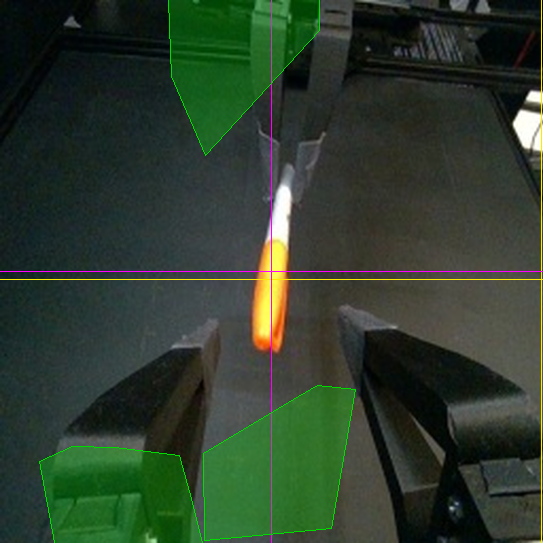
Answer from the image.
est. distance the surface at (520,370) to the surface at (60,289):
477 mm
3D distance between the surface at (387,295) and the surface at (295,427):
150 mm
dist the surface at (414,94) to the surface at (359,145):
155 mm
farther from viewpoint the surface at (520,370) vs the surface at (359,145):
the surface at (359,145)
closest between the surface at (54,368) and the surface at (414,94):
the surface at (54,368)
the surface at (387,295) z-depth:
362 mm
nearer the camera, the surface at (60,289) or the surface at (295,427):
the surface at (295,427)
